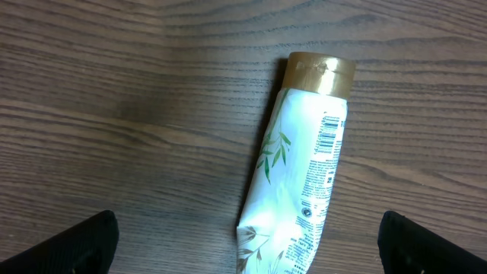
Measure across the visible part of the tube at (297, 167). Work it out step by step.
True size ≈ 5.7 cm
Edge pixels: (258, 157), (333, 178)
Size in the image = sqrt((333 - 258)^2 + (178 - 157)^2) = 78 px
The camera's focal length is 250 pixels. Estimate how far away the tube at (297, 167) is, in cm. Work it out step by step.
Depth = focal length * true size / size in the image = 250 * 5.7 / 78 = 18.3 cm
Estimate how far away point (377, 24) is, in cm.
20.5
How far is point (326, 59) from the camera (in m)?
0.165
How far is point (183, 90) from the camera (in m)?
0.198
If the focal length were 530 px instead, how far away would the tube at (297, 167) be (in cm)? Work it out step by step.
Depth = focal length * true size / size in the image = 530 * 5.7 / 78 = 38.7 cm
